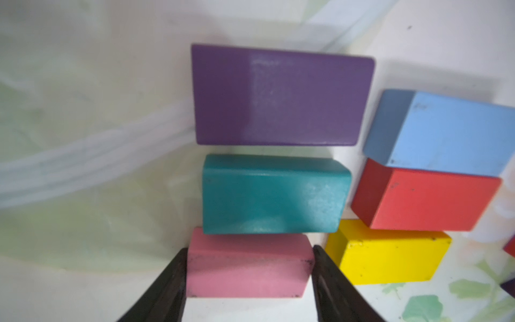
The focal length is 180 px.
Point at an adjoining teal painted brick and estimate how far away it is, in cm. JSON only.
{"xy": [263, 195], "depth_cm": 7.1}
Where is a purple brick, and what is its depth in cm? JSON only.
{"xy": [272, 97], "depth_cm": 6.1}
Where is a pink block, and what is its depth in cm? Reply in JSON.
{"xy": [236, 265], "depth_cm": 8.0}
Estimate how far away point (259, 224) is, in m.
0.076
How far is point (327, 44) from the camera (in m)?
0.070
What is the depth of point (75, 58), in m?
0.062
